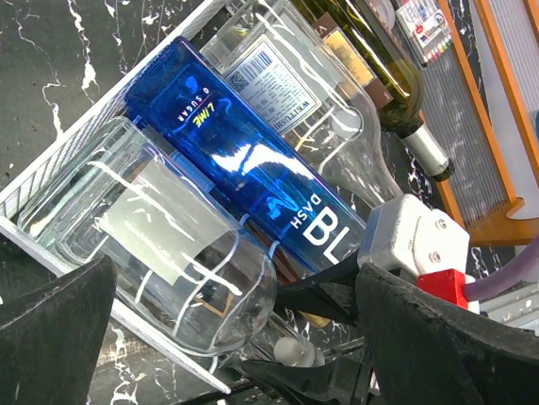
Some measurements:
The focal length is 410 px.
(1) Tell the distance of the fingers tips to the wine bottle at column 330, row 2. Report lengths in cm. Format: JSON
Solution: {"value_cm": 29}
(2) Is the blue bottle at column 180, row 99 still farther away than 6cm along the line the tool tip is pointing? Format: JSON
Solution: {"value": true}
(3) Work out how far left or right the blue bottle at column 180, row 99 is from the claw. Report lengths in cm. Format: JSON Use signs: + is right.
Solution: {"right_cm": -4}
